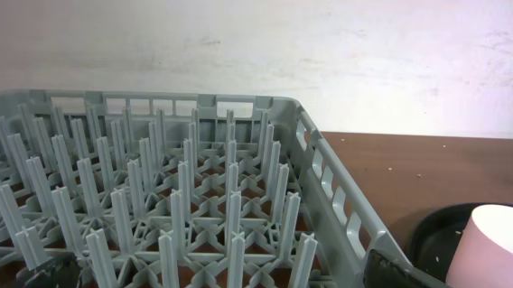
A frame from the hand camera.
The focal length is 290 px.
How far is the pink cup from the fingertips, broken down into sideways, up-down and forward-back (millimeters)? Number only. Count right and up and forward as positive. 215, -120, 107
